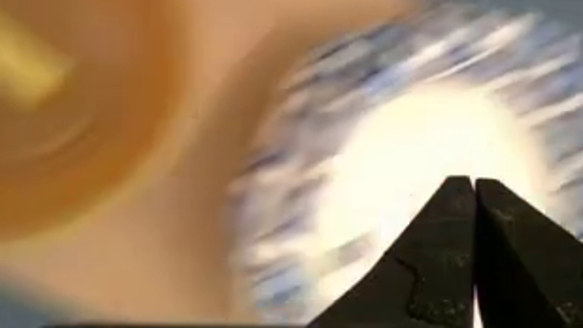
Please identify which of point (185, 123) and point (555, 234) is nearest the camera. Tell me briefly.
It's point (555, 234).
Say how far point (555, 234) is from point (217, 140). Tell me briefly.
About 0.211 meters, straight-line.
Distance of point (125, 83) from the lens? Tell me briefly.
I'd say 0.257 meters.
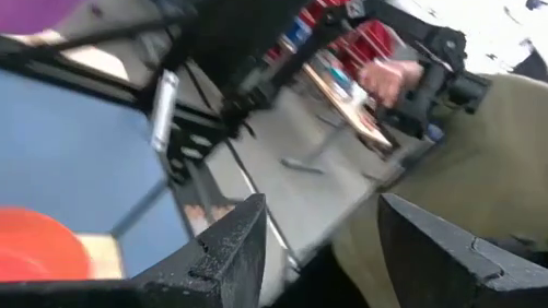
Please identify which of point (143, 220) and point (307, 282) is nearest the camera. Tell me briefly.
It's point (143, 220).
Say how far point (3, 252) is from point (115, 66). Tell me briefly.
About 0.576 meters, straight-line.
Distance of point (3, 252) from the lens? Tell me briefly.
I'd say 0.309 meters.
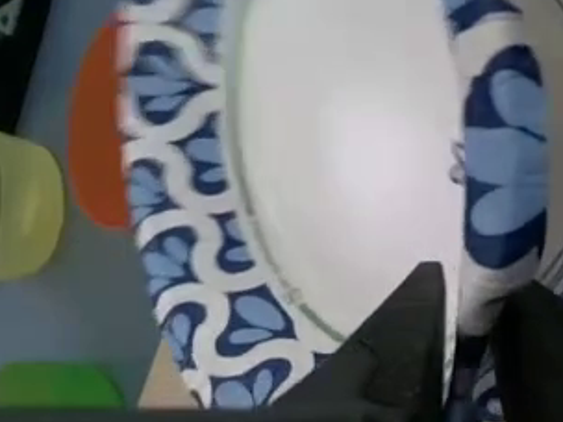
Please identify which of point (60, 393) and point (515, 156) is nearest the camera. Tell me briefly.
It's point (515, 156).
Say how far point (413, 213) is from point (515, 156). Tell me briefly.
About 0.100 meters, straight-line.
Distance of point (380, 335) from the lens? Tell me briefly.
I'd say 0.075 meters.
